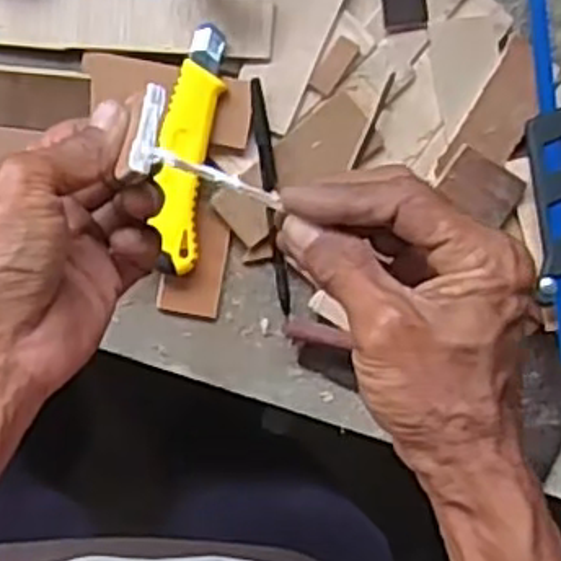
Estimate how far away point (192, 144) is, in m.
0.600
